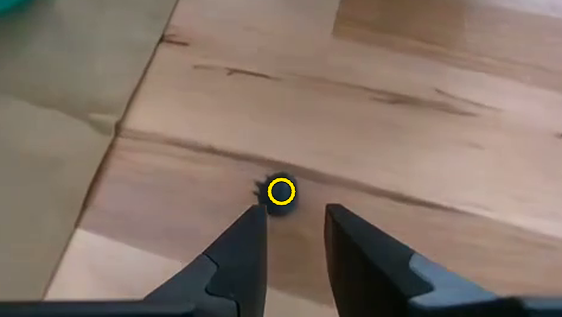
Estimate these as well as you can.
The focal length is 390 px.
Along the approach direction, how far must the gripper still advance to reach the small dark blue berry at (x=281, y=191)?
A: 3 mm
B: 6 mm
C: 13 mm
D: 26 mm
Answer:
D
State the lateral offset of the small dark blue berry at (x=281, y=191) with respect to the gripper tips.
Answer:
Left 5 mm
